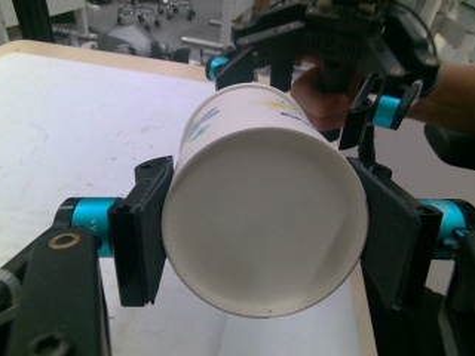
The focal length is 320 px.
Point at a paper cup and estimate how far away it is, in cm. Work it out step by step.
Position in the image: (266, 211)
Edge pixels: (180, 275), (328, 144)
Size in pixels = sqrt((328 - 180)^2 + (275 - 144)^2) = 198 px
True size ≈ 5.0 cm
Distance = focal length * true size / size in pixels = 320 * 5.0 / 198 = 8.1 cm
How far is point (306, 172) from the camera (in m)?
0.077
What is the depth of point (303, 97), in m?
0.246
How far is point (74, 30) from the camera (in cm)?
250.2
